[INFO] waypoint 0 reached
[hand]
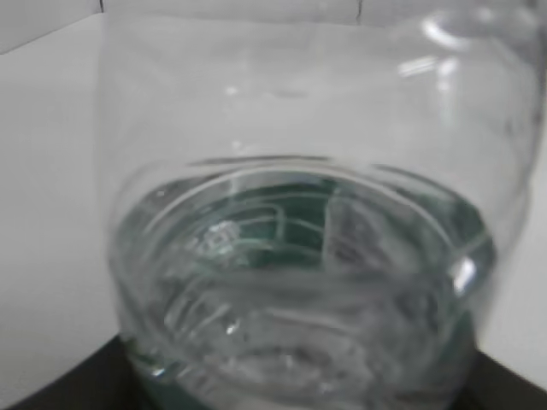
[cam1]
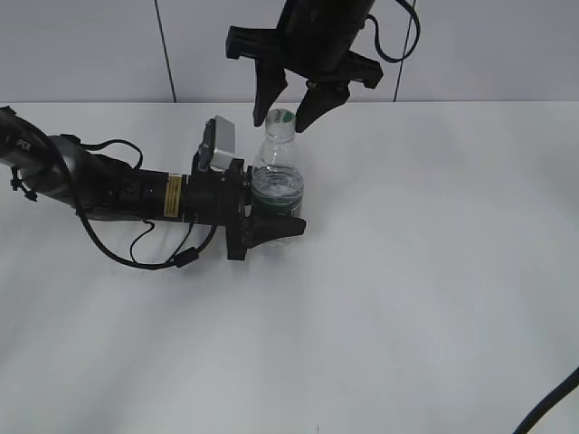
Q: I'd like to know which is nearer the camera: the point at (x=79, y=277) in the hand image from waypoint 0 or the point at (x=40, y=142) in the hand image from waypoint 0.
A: The point at (x=79, y=277) in the hand image from waypoint 0
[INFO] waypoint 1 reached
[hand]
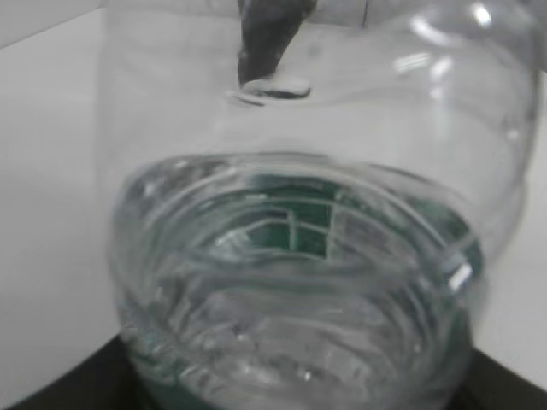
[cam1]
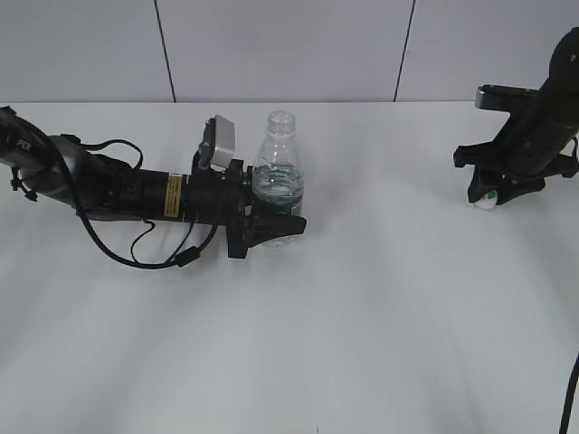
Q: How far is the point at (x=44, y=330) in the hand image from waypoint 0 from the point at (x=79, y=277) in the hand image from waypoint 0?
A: ~0.028 m
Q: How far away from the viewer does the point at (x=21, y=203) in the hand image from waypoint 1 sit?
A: ~0.224 m
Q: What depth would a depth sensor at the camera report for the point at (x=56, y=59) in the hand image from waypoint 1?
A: ~0.431 m
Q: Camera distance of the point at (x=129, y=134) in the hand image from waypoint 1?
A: ~0.310 m
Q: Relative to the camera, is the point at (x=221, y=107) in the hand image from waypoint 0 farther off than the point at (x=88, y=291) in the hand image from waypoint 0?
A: Yes
